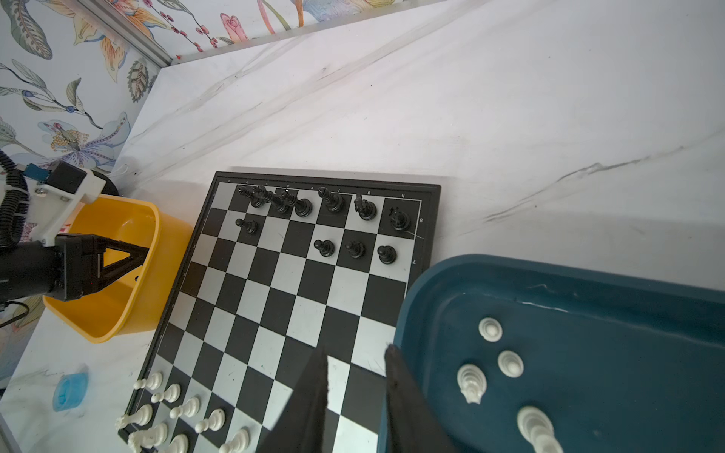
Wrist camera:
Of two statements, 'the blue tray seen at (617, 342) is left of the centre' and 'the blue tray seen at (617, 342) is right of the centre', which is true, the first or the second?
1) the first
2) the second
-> 2)
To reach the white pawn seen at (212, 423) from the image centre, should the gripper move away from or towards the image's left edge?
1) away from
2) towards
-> 2)
